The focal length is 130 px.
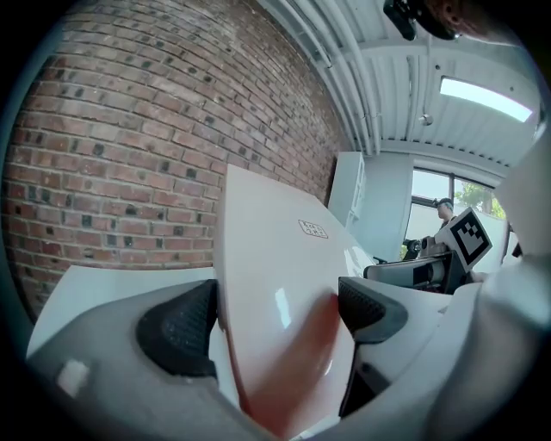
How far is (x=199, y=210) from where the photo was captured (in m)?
0.497

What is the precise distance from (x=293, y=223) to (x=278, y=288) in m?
0.064

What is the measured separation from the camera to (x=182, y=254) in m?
0.474

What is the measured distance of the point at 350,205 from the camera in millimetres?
1226

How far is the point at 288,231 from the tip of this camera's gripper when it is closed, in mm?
43

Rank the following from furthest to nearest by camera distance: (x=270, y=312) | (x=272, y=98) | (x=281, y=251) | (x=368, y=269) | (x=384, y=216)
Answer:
(x=384, y=216), (x=272, y=98), (x=368, y=269), (x=281, y=251), (x=270, y=312)

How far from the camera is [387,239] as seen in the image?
5.996ft

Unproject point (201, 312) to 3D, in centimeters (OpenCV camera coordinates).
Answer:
(-4.6, 5.7, 6.2)

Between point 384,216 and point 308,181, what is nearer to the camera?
point 308,181

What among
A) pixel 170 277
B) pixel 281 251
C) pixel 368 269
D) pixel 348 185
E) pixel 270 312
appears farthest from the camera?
pixel 348 185

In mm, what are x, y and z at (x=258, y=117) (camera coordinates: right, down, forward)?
(-96, -534, 581)

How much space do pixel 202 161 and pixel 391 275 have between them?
24.58 inches

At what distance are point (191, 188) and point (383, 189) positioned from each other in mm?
2696

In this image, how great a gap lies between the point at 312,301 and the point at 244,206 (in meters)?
0.098

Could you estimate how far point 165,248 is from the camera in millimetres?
417

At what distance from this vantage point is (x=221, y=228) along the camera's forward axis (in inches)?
3.87

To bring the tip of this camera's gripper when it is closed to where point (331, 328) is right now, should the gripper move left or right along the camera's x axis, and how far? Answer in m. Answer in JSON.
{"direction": "right", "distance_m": 0.032}

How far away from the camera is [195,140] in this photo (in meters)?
0.411

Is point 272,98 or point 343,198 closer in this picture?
point 272,98

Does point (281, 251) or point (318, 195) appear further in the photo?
point (318, 195)

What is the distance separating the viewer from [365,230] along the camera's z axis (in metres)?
2.039

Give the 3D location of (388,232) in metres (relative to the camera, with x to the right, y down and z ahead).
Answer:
(1.924, 0.247, 1.828)

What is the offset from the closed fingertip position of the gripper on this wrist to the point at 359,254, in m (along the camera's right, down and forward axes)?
(0.098, -0.007, 0.038)

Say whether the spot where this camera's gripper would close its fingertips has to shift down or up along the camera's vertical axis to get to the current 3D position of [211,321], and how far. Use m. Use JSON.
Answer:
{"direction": "down", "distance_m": 0.018}

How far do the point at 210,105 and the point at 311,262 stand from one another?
25.98 inches

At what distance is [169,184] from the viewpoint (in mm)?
388

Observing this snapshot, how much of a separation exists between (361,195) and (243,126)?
5.702 feet
